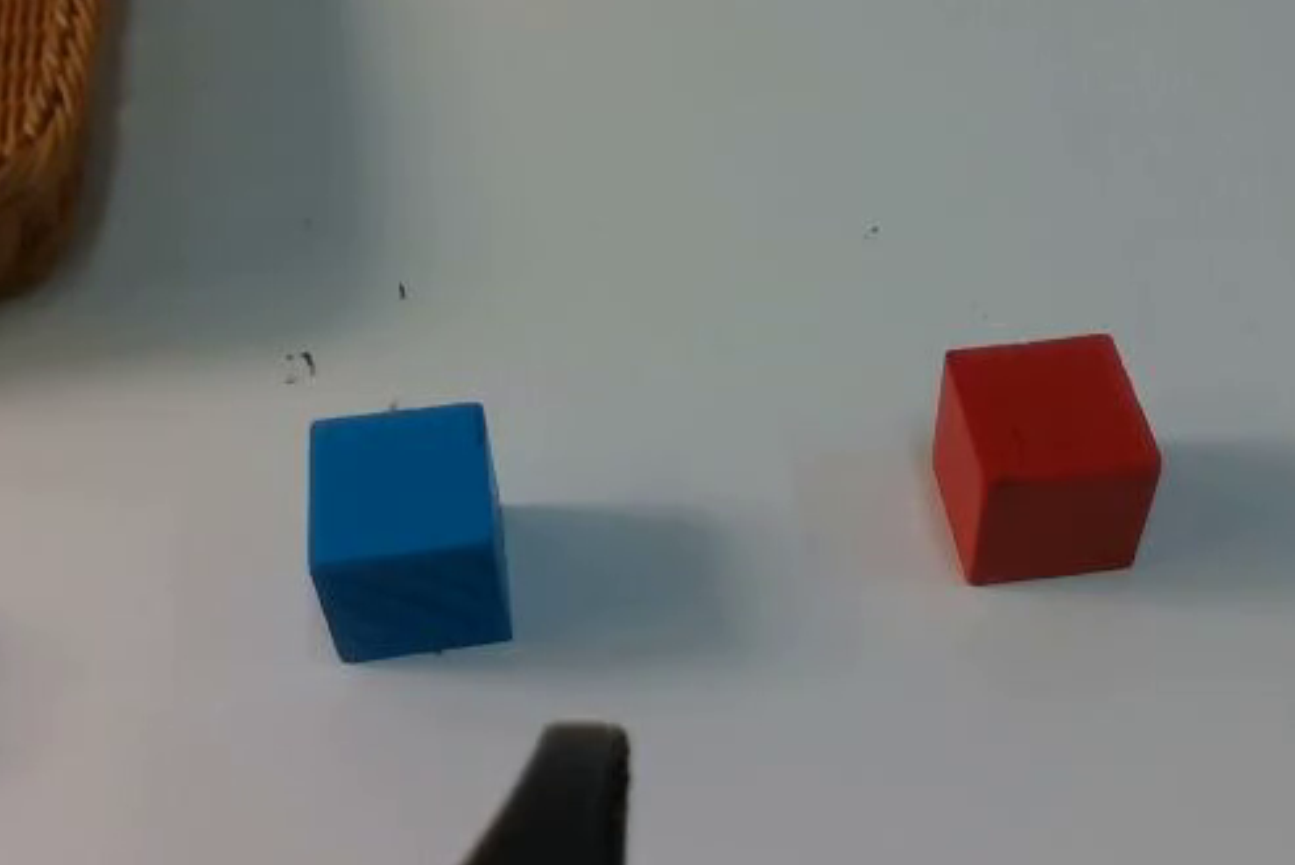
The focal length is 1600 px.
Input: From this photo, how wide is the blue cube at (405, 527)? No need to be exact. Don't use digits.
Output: Two inches
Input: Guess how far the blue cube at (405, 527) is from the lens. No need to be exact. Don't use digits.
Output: Seventeen inches
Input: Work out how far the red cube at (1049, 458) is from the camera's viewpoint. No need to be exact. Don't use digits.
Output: Seventeen inches
